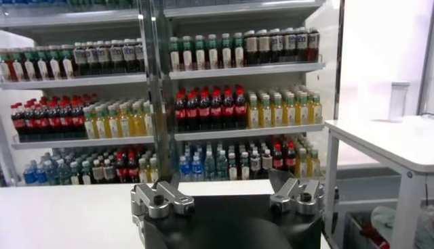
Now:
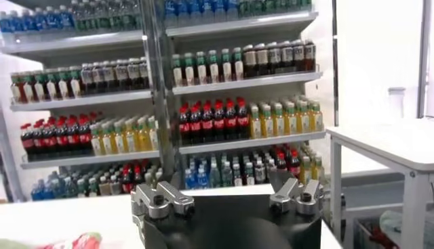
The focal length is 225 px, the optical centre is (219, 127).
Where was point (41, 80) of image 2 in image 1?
[32, 58]
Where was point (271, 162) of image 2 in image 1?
[267, 153]
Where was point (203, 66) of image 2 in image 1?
[202, 51]
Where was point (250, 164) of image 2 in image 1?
[246, 154]
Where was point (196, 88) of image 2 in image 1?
[194, 73]
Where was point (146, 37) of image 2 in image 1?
[142, 17]
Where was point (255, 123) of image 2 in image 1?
[253, 112]
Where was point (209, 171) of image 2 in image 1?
[204, 159]
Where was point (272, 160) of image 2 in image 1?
[268, 151]
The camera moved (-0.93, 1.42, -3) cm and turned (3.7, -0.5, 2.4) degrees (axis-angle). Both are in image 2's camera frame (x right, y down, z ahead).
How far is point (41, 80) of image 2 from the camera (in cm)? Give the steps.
In image 1: (32, 58)
Lens distortion: small
With the camera's turn undone = (32, 58) rotated by (-3.7, 0.5, -2.4) degrees = (36, 82)
Shift in x = 36 − 41 = -5 px, too small to triangulate
Estimated depth ≈ 134.1 cm
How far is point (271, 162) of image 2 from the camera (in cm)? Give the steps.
In image 1: (267, 153)
Lens distortion: small
With the camera's turn undone = (267, 153) rotated by (-3.7, 0.5, -2.4) degrees = (271, 166)
Shift in y = 166 − 162 = 4 px, too small to triangulate
Estimated depth ≈ 135.6 cm
